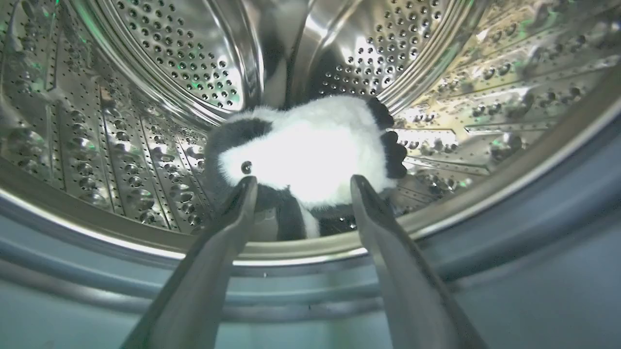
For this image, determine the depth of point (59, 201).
13.4 cm.
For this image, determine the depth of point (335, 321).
12.0 cm.
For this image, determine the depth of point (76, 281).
11.8 cm.
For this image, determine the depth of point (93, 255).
13.0 cm.
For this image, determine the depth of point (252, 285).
14.2 cm.
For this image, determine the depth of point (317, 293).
13.3 cm.
